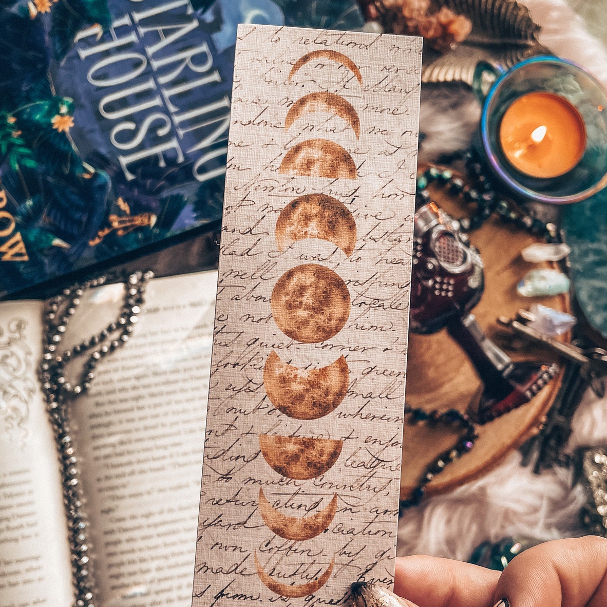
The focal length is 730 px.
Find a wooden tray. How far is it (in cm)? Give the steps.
Pixel: (461, 379)
Opposite edges: (439, 492), (508, 227)
Size in pixels = √((508 - 439)² + (492 - 227)²) = 274 px
True size ≈ 11.7 cm
Depth = focal length · true size / size in pixels = 730 · 11.7 / 274 = 31.2 cm
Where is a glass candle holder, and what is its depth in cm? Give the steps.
Pixel: (547, 129)
Opposite edges: (488, 63), (598, 189)
Size in pixels = √((598 - 488)² + (189 - 63)²) = 167 px
True size ≈ 7.3 cm
Depth = focal length · true size / size in pixels = 730 · 7.3 / 167 = 31.9 cm
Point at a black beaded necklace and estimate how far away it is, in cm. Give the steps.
Pixel: (468, 224)
Opposite edges: (418, 504), (480, 162)
Size in pixels = √((480 - 418)² + (504 - 162)²) = 348 px
True size ≈ 15.1 cm
Depth = focal length · true size / size in pixels = 730 · 15.1 / 348 = 31.7 cm
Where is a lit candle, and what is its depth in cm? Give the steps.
Pixel: (542, 134)
Opposite edges: (510, 104), (575, 165)
Size in pixels = √((575 - 510)² + (165 - 104)²) = 89 px
True size ≈ 3.9 cm
Depth = focal length · true size / size in pixels = 730 · 3.9 / 89 = 32.0 cm
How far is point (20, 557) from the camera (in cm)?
30.4
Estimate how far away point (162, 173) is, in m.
0.31
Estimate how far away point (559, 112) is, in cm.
32.1
